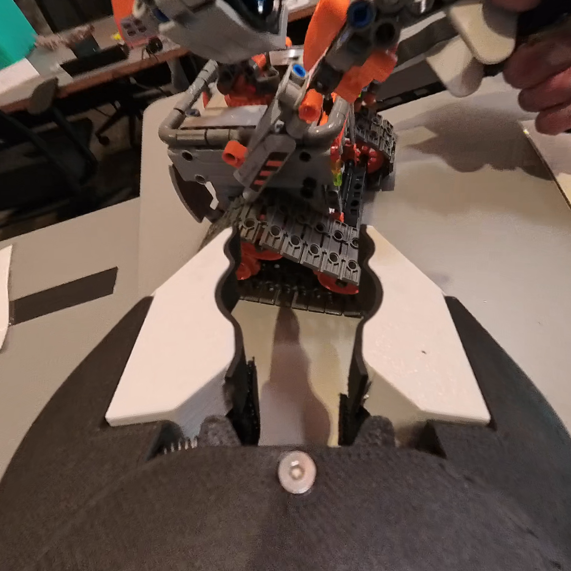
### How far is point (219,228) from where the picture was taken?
around 17.6 centimeters

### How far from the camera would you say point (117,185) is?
around 197.1 centimeters

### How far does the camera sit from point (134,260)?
around 46.6 centimeters

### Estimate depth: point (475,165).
around 24.5 centimeters

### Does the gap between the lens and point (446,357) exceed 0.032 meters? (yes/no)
yes

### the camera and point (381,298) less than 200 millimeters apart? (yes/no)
yes

